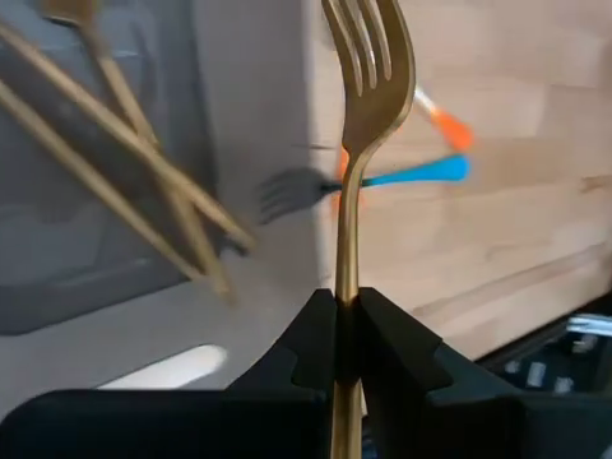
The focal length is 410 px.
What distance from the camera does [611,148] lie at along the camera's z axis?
1.553 ft

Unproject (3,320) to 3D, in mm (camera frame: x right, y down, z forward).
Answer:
(-138, 41, 185)

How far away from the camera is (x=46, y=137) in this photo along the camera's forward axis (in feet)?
0.57

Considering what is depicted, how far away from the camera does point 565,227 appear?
1.537 ft

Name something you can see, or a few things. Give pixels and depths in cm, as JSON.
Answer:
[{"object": "gold fork", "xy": [362, 91], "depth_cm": 12.0}]

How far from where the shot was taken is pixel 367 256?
0.989 ft

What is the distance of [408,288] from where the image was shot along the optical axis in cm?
34.0

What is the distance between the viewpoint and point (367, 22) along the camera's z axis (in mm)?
122

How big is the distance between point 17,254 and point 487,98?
32.7 centimetres

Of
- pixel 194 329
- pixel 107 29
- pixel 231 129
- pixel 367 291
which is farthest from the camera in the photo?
pixel 194 329

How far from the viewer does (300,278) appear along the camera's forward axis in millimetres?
273

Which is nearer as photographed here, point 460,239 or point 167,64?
point 167,64

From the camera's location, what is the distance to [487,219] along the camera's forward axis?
374mm

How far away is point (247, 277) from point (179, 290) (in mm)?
42

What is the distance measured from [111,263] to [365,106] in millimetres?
151

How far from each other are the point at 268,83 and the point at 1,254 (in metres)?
0.15

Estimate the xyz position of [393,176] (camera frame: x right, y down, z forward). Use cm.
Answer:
(6.1, -3.7, 28.9)

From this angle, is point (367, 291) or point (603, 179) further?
point (603, 179)
